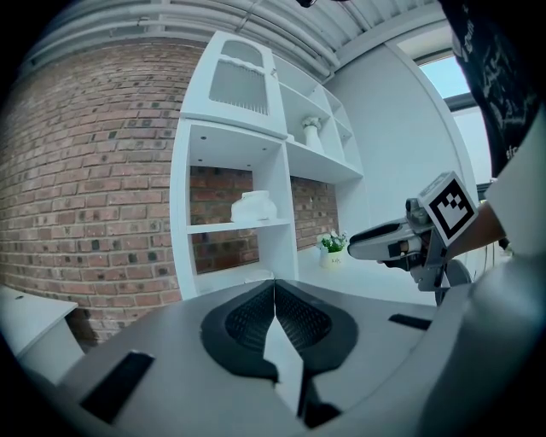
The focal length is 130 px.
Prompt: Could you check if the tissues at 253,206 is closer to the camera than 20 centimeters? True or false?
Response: false

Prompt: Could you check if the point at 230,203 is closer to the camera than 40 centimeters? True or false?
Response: false

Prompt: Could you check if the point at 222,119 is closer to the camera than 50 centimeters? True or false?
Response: true

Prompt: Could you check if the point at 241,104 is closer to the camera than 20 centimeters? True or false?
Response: false

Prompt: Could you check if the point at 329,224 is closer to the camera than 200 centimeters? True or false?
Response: true

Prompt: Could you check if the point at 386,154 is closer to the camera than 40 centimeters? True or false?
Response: false

